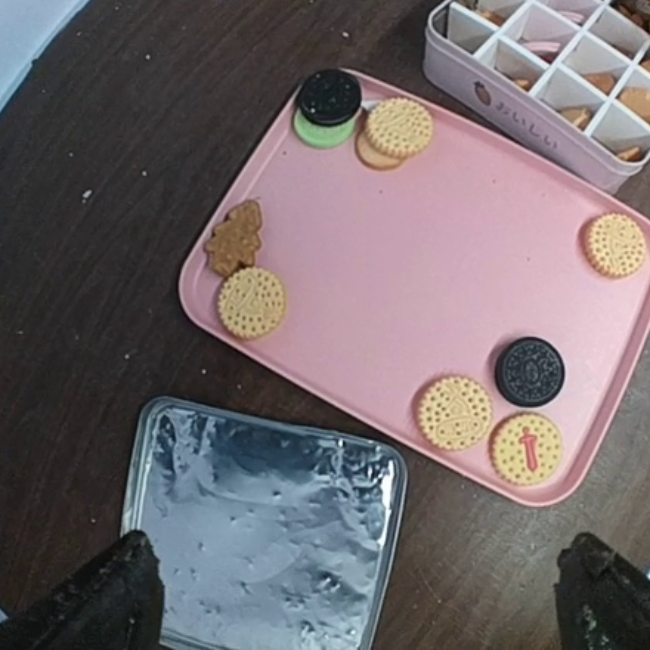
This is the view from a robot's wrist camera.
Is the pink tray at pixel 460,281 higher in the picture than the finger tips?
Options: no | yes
yes
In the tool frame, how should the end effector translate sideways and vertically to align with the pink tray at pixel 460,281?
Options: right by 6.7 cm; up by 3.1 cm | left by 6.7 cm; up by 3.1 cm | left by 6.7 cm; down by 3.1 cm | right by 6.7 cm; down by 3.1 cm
right by 6.7 cm; down by 3.1 cm
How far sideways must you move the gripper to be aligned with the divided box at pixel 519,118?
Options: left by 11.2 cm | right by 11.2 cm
right by 11.2 cm
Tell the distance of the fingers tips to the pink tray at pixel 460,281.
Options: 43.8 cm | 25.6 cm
25.6 cm
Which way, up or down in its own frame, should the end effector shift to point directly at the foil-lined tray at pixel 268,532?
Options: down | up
down
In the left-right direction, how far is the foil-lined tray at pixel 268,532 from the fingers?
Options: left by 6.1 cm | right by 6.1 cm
left by 6.1 cm
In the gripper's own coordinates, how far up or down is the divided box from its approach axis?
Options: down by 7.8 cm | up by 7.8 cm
up by 7.8 cm
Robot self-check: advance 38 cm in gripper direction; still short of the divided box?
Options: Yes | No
No
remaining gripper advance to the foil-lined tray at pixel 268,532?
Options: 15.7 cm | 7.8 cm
15.7 cm
